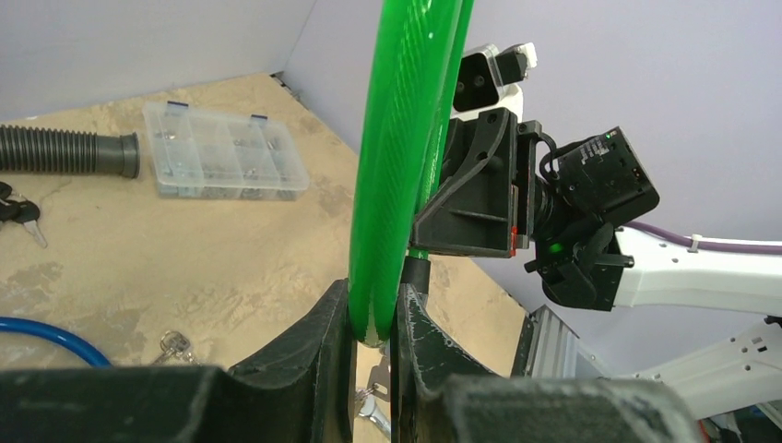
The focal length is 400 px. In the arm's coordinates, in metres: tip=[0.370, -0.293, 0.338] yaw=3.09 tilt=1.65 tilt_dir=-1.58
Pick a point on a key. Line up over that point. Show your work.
Key: at (28, 216)
Where the gripper would land: below the picture
Error right in the picture ≈ -0.235 m
Error up in the picture ≈ 0.200 m
Picture right, in the arm's axes = (cos(yaw), sin(yaw)) = (cos(3.09), sin(3.09)) = (-0.999, 0.052)
Picture up, in the arm's axes = (-sin(yaw), cos(yaw)) = (-0.052, -0.999)
Move = error right · picture right + error up · picture up = -0.235 · (-0.999, 0.052) + 0.200 · (-0.052, -0.999) = (0.224, -0.212) m
Goal = tip + move = (0.370, -0.293) + (0.224, -0.212) = (0.594, -0.505) m
Length of the move = √(0.224² + (-0.212)²) = 0.308 m
Lined up to begin with (within 0.02 m)? 0.308 ≥ 0.02, so no
